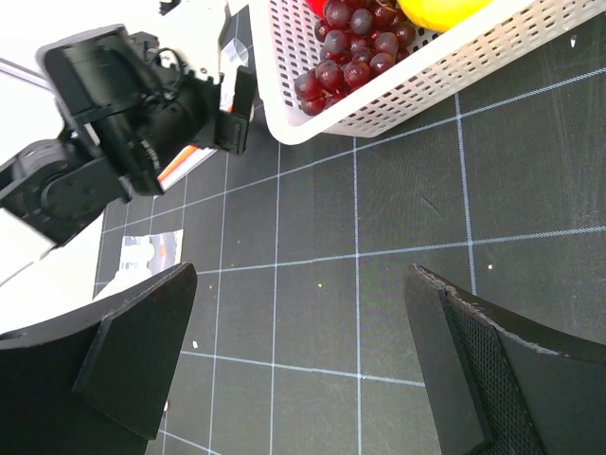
1. How much distance separates the camera from the basket at column 526, row 19?
8.8 inches
2. Which direction and how far sideways to align the fingertips with the basket at column 526, row 19?
5.4 inches to the right
